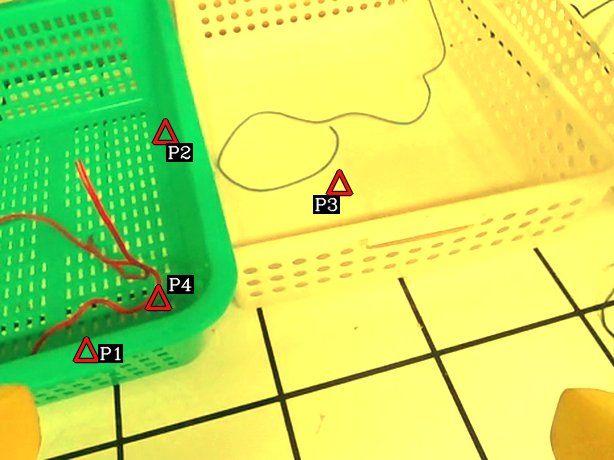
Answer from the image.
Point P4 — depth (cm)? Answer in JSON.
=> {"result_cm": 36.1}
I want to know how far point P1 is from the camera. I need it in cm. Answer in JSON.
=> {"result_cm": 22.7}
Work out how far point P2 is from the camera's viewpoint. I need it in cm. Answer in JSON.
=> {"result_cm": 42.1}
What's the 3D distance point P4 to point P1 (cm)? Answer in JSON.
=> {"result_cm": 13.4}
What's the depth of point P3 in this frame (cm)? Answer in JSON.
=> {"result_cm": 41.9}
